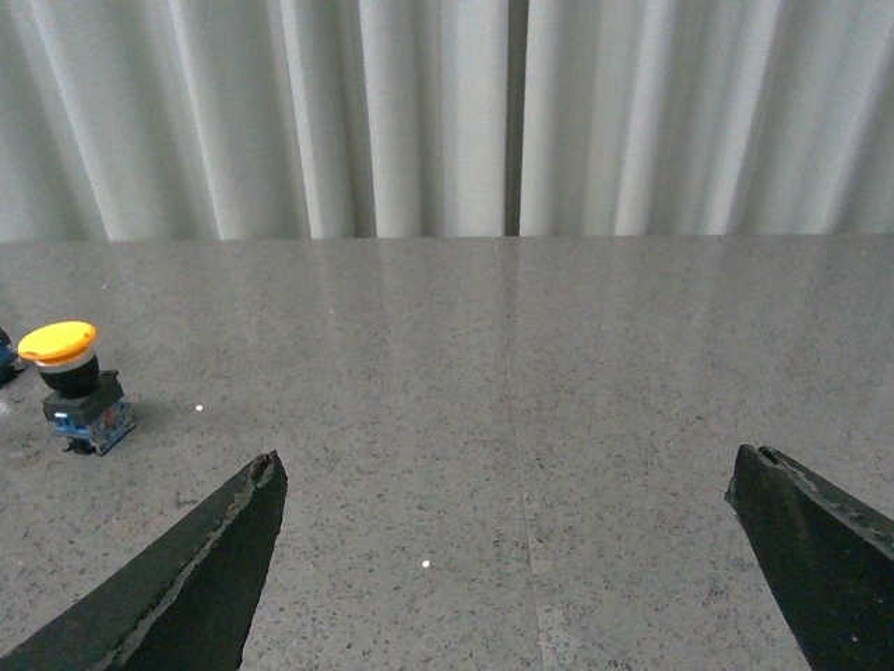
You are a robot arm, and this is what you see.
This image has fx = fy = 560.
How much left-right adjustment before the fingers are lined up with the yellow cap (cm)? Return JSON. Use signs: + is right.

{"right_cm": -23.0}

Tell me how far into the scene the yellow cap sits, measured from the camera. Measure in cm. Return JSON.

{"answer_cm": 31.4}

